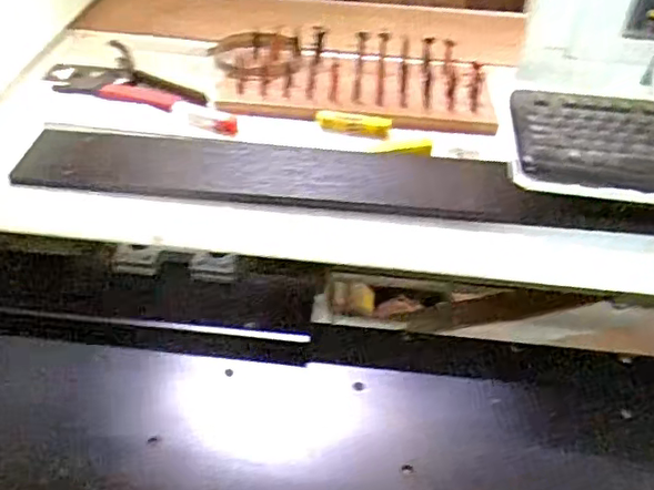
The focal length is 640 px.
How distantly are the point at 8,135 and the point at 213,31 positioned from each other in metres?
0.456

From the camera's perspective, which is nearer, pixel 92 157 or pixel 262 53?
pixel 92 157

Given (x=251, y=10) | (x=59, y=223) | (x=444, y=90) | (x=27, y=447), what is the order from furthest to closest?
(x=251, y=10) > (x=444, y=90) > (x=59, y=223) > (x=27, y=447)

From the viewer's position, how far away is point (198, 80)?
0.974 meters

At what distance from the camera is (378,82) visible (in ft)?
3.022

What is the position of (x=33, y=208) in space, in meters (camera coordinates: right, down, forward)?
(-0.336, -0.041, 0.724)

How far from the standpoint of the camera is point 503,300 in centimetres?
140.1

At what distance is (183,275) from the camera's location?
759mm

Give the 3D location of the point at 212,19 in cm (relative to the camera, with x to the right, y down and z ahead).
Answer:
(-20.3, -40.2, 112.8)

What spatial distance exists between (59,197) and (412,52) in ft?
1.834

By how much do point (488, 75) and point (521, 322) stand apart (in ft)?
2.169

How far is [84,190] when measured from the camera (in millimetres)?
750

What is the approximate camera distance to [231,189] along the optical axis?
76.3 centimetres

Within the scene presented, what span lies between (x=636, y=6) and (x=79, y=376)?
784mm

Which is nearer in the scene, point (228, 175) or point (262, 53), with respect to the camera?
point (228, 175)

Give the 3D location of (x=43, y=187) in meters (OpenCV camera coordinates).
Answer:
(-0.332, -0.067, 0.740)

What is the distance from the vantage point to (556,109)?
710 millimetres

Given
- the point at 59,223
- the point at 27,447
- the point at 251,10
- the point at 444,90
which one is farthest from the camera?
the point at 251,10

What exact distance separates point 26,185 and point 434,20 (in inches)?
28.49

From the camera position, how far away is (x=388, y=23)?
3.595 feet

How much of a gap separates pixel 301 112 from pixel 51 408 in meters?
0.475

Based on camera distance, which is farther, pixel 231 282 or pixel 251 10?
pixel 251 10

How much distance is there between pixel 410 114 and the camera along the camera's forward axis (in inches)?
34.41
